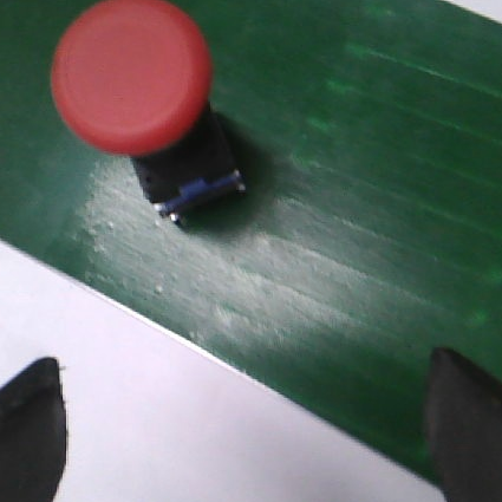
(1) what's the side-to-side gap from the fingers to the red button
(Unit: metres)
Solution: 0.029 m left.
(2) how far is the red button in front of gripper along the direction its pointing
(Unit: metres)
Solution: About 0.041 m.
